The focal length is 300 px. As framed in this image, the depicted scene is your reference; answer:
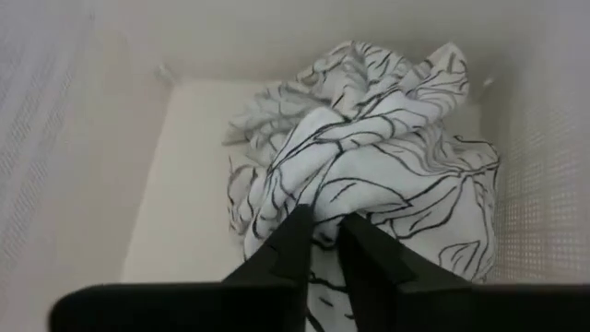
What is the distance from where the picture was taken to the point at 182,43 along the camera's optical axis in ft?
0.97

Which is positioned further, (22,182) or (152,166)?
(152,166)

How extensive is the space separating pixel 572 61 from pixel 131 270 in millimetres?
398

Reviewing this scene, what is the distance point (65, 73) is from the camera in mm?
236

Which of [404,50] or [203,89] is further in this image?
[203,89]

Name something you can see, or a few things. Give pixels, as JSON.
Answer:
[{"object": "patterned garment", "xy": [324, 211]}]

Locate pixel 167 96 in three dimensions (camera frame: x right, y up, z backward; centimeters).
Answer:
(-15.0, 8.4, -34.6)

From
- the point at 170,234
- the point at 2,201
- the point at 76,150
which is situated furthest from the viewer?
the point at 170,234

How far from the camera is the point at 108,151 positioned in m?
0.28

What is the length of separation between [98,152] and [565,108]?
353mm

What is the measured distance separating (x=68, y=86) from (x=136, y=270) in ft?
0.61

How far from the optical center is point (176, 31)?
28.2 centimetres

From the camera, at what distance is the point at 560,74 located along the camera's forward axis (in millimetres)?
183

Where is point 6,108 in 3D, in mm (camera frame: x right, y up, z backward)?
(-197, 41, -201)

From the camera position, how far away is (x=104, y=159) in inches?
10.81

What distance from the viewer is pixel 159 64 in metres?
0.32

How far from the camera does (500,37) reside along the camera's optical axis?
21.8 centimetres

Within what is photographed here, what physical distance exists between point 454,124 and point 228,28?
22.3 cm
